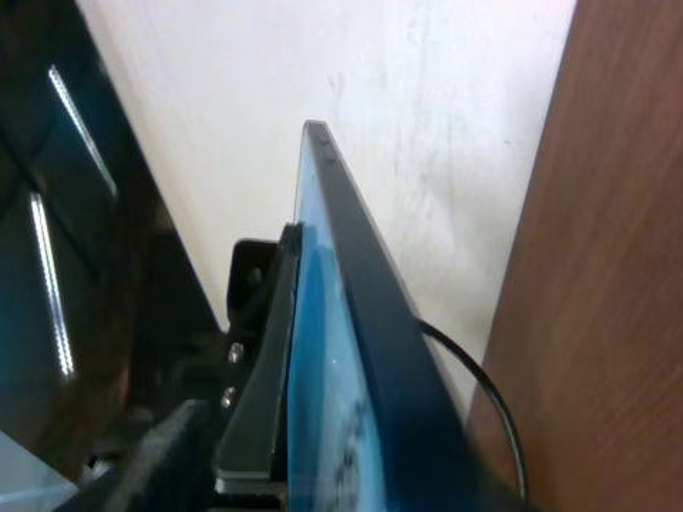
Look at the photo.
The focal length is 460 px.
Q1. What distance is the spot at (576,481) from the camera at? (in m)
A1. The depth is 0.534 m.

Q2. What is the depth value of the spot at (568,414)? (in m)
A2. Approximately 0.526 m.

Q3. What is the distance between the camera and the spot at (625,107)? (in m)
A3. Maybe 0.360 m.

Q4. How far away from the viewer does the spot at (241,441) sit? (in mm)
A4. Somewhere near 140 mm.

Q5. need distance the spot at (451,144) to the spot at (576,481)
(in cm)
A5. Around 40.0 cm.

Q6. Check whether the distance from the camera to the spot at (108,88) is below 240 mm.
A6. No.

